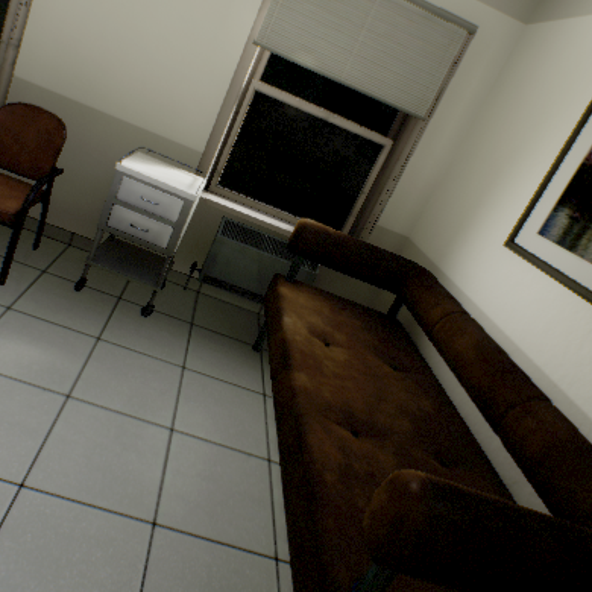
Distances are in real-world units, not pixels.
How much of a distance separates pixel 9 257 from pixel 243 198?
1.61 m

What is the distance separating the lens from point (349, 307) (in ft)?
10.5

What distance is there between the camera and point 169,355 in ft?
9.31

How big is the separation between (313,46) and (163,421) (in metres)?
2.41

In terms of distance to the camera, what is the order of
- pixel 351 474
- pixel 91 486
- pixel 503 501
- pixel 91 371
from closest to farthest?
pixel 503 501
pixel 351 474
pixel 91 486
pixel 91 371

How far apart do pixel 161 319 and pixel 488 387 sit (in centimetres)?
193

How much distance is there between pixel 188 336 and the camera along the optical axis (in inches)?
122

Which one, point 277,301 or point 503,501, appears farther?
point 277,301

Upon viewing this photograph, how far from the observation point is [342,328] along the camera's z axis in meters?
2.84

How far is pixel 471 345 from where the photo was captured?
239 centimetres

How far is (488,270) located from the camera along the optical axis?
2721 millimetres

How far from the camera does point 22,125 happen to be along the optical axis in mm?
2759

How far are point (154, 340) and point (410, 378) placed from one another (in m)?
1.46

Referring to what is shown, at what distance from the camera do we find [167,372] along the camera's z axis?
270 cm

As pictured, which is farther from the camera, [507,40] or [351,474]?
[507,40]

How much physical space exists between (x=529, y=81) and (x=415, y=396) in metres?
1.98

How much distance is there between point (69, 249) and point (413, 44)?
2752 mm

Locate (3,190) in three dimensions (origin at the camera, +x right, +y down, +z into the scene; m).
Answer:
(-1.71, -0.62, 2.63)

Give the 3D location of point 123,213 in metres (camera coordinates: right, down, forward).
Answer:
(-1.02, -0.49, 2.75)

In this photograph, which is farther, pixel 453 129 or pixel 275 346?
pixel 453 129

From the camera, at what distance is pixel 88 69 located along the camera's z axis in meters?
2.91

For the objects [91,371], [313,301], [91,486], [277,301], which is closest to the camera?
[91,486]

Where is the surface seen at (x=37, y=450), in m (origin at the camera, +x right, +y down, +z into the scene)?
(-1.02, 0.59, 1.93)
